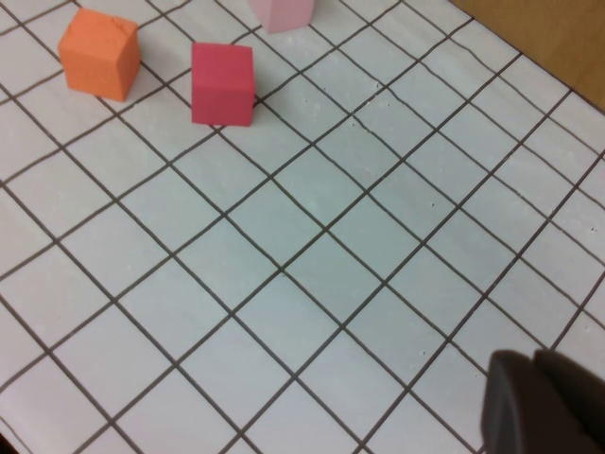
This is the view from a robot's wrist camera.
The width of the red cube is 3.7 cm.
